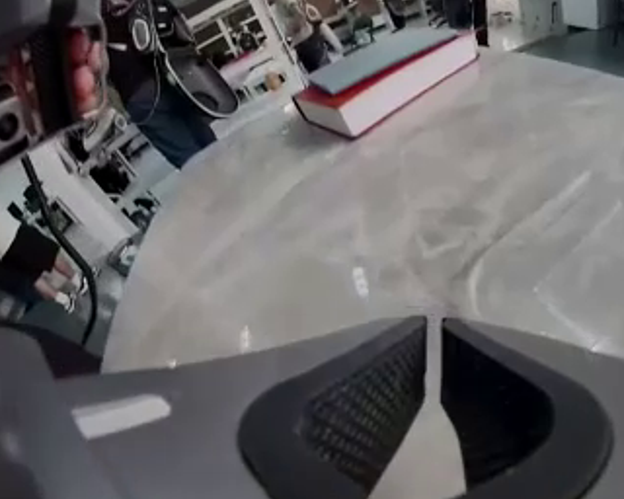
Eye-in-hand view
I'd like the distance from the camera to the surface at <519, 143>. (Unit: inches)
about 8.0 inches
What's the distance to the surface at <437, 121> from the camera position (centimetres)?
about 29.0 centimetres
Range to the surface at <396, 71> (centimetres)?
about 31.8 centimetres
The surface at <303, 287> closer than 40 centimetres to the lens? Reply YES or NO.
YES
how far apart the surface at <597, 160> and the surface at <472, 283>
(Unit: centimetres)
about 14.9 centimetres
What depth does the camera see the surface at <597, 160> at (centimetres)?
about 14.7 centimetres
